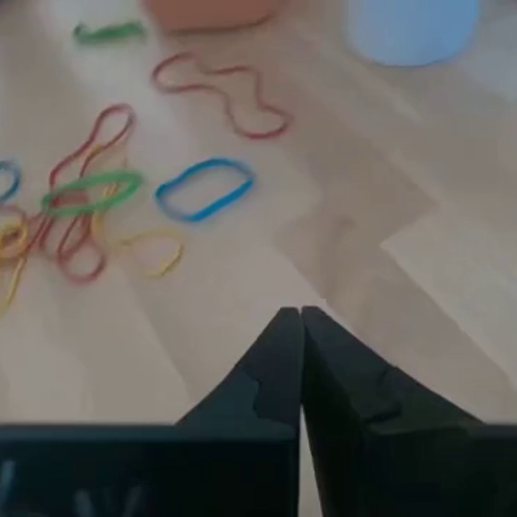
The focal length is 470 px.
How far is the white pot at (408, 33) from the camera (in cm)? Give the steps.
Real span: about 9.1 cm
Edge pixels: (348, 33), (473, 33)
Span in pixels = 473 - 348 = 125 px
Depth = focal length * real span / span in pixels = 470 * 9.1 / 125 = 34.2 cm
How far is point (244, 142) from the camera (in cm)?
34.3
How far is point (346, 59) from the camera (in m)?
0.36
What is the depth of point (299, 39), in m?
0.39
